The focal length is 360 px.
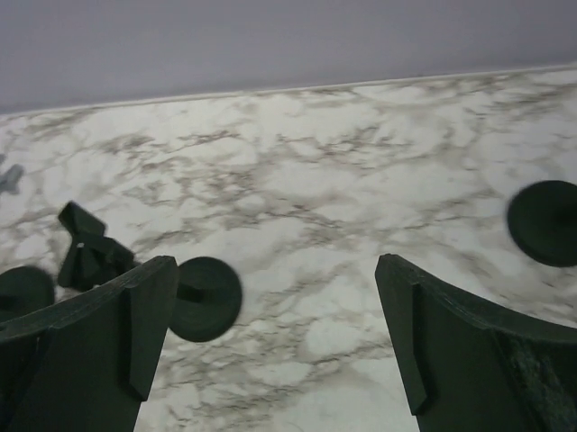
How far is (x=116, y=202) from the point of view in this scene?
1.768 ft

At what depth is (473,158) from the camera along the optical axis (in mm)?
478

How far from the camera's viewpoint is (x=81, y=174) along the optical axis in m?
0.57

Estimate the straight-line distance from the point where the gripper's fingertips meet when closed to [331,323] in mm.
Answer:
308

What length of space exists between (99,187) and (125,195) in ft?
0.17

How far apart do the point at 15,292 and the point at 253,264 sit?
0.34 m

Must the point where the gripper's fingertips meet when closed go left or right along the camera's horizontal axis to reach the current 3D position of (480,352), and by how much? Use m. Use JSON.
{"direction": "right", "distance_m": 0.044}

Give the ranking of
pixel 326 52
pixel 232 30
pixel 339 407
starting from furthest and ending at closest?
pixel 326 52 > pixel 232 30 > pixel 339 407

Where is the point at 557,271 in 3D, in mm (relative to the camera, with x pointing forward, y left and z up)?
(414, -316, -63)

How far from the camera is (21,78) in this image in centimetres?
56.6

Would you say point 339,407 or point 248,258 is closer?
point 339,407

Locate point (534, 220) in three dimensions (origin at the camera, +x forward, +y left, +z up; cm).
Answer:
(42.6, -29.6, -0.4)

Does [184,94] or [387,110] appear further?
[184,94]

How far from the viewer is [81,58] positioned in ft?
1.72

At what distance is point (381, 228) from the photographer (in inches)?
18.26

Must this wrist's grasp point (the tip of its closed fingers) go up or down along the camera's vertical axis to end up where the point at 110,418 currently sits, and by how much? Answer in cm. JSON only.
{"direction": "down", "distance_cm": 3.5}

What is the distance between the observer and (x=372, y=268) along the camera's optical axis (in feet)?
1.47

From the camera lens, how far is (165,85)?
1.891ft

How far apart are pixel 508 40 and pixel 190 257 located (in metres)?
0.53

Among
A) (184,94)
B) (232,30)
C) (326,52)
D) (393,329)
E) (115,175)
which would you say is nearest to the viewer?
(393,329)

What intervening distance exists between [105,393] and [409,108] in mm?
526

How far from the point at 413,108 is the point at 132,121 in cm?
45.1

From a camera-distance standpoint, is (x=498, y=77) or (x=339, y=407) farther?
(x=498, y=77)

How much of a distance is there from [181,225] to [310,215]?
0.610 ft

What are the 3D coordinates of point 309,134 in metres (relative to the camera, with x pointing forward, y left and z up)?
(0.530, -0.028, 0.125)

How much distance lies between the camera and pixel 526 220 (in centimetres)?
42.8

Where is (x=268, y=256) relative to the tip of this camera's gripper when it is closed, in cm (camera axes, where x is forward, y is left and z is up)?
(32.4, 2.4, -3.1)
